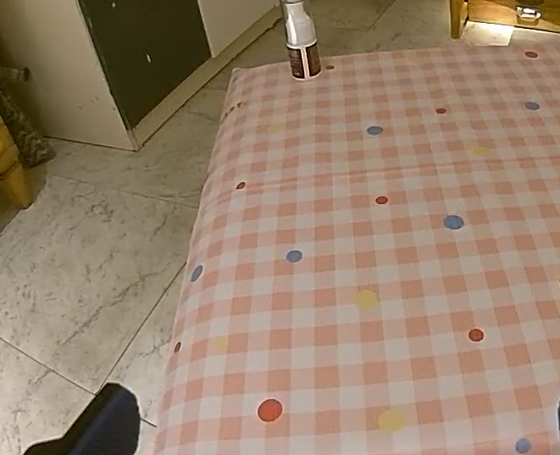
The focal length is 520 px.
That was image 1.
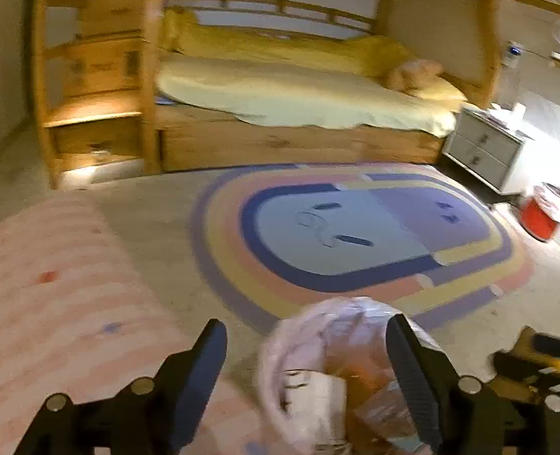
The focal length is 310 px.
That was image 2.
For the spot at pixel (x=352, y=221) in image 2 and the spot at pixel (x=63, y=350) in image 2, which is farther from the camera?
the spot at pixel (x=352, y=221) in image 2
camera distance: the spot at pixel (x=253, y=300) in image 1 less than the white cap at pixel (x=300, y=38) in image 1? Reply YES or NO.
YES
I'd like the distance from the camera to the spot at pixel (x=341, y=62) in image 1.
58.0 cm
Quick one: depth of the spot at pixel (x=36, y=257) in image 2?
23.5 cm
